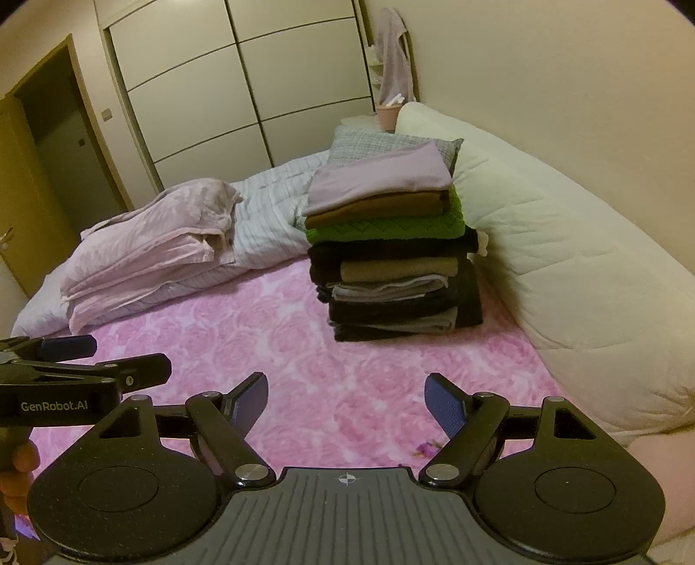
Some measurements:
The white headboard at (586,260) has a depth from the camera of 45 centimeters.
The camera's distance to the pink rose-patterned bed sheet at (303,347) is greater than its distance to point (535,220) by 20 centimeters.
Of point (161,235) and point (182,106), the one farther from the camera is point (182,106).
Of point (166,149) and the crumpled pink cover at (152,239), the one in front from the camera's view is the crumpled pink cover at (152,239).
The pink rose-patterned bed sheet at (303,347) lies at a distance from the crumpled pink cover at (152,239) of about 62 centimeters.
